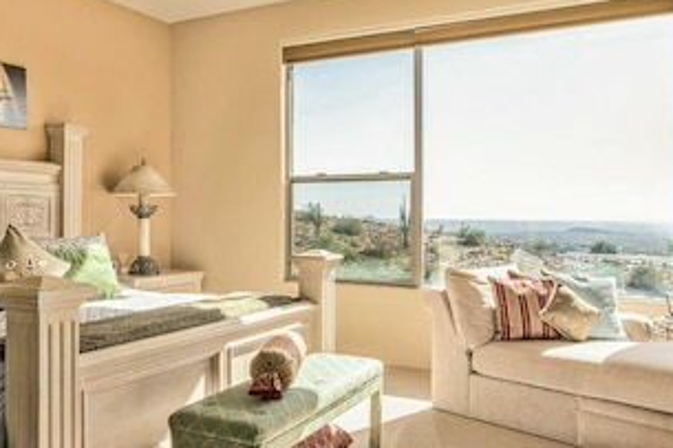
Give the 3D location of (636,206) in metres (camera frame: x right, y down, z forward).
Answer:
(1.88, -0.11, 4.26)

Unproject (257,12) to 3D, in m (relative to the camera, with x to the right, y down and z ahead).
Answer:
(-0.66, -1.73, 5.33)

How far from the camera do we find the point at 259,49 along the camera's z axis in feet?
17.5

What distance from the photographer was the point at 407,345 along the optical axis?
4875 mm

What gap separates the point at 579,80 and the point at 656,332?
5.49 feet

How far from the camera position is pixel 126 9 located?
5234 mm

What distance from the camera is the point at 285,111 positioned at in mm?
5331

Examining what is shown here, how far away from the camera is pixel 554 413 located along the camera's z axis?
335 centimetres

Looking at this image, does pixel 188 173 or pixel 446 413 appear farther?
pixel 188 173

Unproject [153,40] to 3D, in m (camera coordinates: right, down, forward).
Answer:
(-1.56, -1.55, 5.52)

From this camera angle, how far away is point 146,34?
545 cm

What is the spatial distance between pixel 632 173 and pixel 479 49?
132 cm

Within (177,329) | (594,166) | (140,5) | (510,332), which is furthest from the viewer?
(140,5)

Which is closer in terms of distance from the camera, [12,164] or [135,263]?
[12,164]

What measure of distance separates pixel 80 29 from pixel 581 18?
3.50 meters

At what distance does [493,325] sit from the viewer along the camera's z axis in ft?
12.2

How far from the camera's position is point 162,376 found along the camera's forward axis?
263 cm

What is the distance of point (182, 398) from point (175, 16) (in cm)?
379

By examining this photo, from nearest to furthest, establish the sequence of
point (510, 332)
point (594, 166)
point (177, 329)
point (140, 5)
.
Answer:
point (177, 329) → point (510, 332) → point (594, 166) → point (140, 5)

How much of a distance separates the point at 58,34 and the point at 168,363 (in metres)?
3.07

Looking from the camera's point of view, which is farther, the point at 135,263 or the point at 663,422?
the point at 135,263

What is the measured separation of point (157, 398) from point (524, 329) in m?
2.03

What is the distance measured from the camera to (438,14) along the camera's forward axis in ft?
15.3
